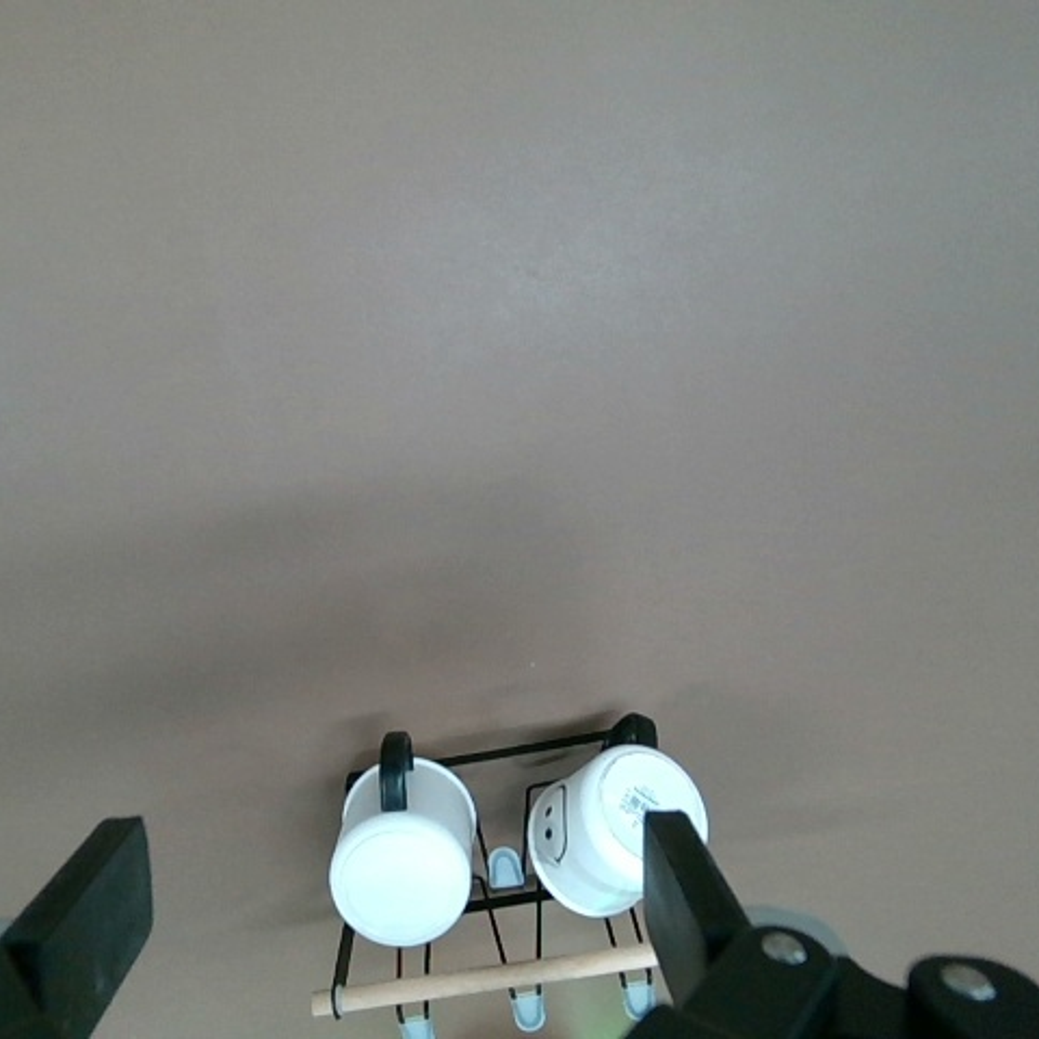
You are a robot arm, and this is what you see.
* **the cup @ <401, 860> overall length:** 12cm
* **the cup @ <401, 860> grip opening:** 8cm
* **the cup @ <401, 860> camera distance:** 49cm
